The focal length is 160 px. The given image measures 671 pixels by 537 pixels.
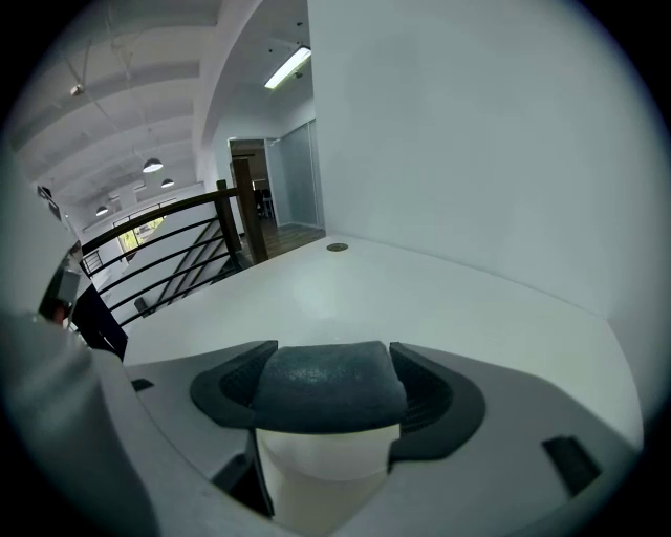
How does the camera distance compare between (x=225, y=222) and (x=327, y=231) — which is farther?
(x=225, y=222)

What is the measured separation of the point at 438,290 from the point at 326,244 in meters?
0.336

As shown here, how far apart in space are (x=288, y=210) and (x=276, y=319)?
5131mm

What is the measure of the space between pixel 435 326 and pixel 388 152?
16.00 inches

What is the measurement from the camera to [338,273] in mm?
337

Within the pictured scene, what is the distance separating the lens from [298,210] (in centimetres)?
448.9

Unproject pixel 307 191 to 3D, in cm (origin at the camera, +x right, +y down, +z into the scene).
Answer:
(-67.5, -198.3, 388.8)

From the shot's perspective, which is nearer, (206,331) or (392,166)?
(206,331)

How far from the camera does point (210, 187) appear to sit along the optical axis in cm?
350.4

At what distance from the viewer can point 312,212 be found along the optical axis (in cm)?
408.3

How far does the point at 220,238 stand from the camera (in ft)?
4.746

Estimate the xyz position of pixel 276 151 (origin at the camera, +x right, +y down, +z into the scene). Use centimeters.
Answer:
(-164.0, -331.4, 380.5)

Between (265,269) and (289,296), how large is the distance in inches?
5.51

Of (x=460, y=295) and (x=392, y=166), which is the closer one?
(x=460, y=295)

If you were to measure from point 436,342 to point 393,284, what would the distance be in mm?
133

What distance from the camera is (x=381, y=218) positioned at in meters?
0.438

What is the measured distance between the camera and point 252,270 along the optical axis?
14.86 inches

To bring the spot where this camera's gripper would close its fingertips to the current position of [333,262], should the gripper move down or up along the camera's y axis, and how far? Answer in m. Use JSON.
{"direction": "up", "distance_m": 0.063}

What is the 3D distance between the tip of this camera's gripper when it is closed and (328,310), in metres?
0.133

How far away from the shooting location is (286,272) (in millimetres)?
357

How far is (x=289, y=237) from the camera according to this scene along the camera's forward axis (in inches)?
144.47

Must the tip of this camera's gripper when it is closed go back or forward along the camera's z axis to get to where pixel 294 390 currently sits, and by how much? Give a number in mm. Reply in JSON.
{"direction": "back", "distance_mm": 40}

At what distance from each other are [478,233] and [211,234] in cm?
340.5

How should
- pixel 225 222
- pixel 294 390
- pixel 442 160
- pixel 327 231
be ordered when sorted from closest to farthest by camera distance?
pixel 294 390 < pixel 442 160 < pixel 327 231 < pixel 225 222

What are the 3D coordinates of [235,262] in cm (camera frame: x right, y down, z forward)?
(-110.5, -4.7, 161.7)

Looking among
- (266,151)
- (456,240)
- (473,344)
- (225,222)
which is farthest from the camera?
(266,151)

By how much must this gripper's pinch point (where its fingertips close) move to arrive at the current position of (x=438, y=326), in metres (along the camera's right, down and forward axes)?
(0.155, 0.031, 0.084)
